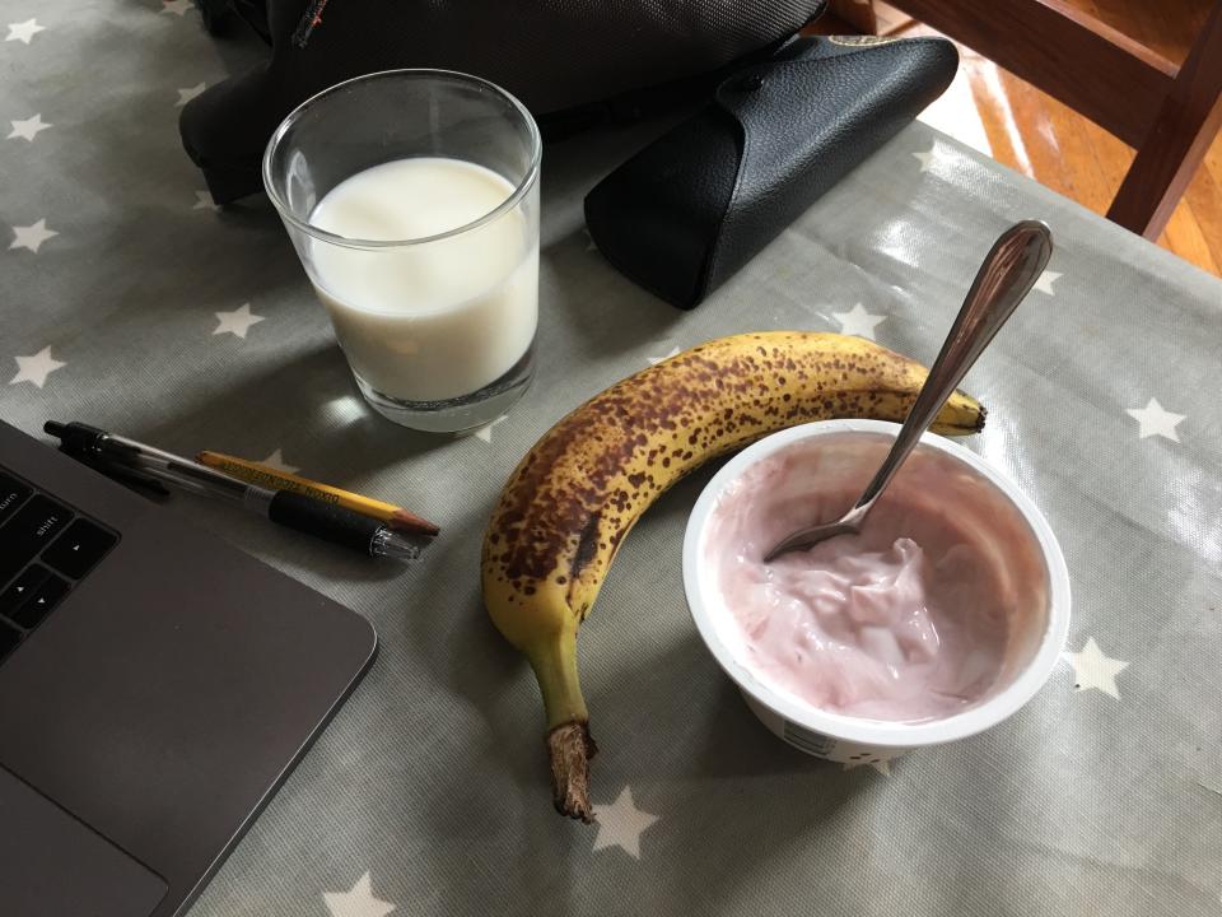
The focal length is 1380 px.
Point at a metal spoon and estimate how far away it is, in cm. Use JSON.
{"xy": [950, 363], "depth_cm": 33.6}
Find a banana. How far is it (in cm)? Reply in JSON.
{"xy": [638, 469], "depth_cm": 38.5}
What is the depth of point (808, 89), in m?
0.459
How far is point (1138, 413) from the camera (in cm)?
42.1
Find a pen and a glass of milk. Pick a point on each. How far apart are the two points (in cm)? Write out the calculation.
Pen: pixel (234, 492), depth ≈ 40.3 cm
Glass of milk: pixel (419, 238), depth ≈ 37.3 cm
Offset across the image ≈ 9.0 cm
Depth offset = 40.3 − 37.3 = 3.0 cm
Distance = √(offset across the image² + depth offset²) = √(9.0² + 3.0²) = 9.5 cm
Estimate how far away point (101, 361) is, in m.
0.441
